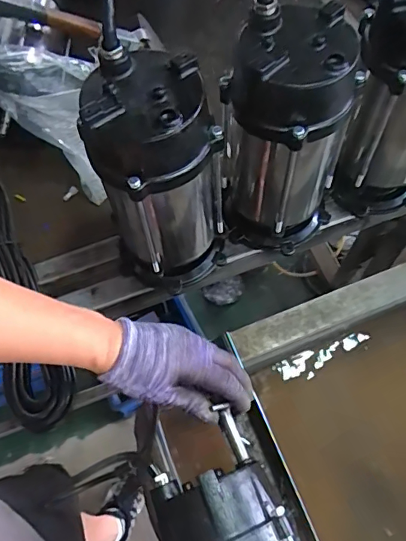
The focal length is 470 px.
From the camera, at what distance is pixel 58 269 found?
0.660 m

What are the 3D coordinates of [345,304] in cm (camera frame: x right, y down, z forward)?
(18.5, 4.4, 61.8)

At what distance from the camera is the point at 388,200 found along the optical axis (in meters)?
0.662

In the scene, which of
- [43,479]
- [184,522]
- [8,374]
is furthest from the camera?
[43,479]

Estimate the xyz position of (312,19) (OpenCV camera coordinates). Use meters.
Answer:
(0.103, -0.236, 0.440)

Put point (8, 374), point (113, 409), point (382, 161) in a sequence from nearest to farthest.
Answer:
1. point (8, 374)
2. point (382, 161)
3. point (113, 409)

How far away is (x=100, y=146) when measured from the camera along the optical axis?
1.358 ft

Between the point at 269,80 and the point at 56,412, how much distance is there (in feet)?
1.400

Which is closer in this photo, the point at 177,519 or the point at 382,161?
the point at 177,519

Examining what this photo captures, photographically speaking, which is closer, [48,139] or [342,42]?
[342,42]

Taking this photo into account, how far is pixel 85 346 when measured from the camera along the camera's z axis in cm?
43.7

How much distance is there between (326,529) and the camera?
2.373 ft

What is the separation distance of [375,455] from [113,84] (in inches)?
25.68

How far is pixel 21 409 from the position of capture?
1.771 ft

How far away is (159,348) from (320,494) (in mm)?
446

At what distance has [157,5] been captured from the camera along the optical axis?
0.955m

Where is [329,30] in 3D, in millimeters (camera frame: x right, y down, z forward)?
(116, -221, 432)

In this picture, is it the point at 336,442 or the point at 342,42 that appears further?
the point at 336,442

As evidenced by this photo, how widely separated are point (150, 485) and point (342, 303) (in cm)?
32.4

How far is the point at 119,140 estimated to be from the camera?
40.6cm

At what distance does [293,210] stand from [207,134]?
0.201m

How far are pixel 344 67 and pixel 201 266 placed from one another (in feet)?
1.001

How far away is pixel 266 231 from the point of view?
2.050ft
